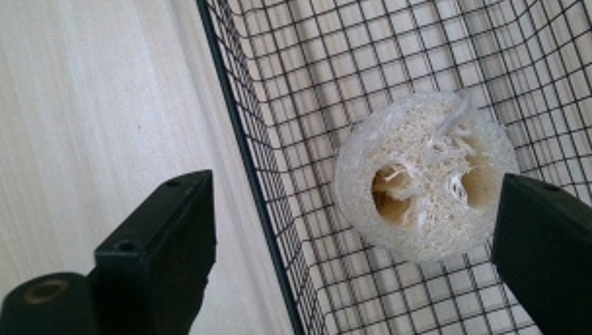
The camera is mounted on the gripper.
* **closer one (the spot at pixel (174, 115), the spot at pixel (178, 236)):** The spot at pixel (178, 236).
* **distance from camera to the spot at pixel (20, 226):** 0.247 m.
* **estimated depth of the spot at pixel (296, 22):** 0.235 m.
* **the spot at pixel (174, 252) distance from lens:** 0.075 m.
* **camera range to the spot at pixel (289, 47):** 0.235 m.
* **distance the spot at pixel (296, 22) to the spot at pixel (189, 221):** 0.180 m.
* **Euclidean distance the spot at pixel (174, 252) to the spot at pixel (174, 115):** 0.178 m.
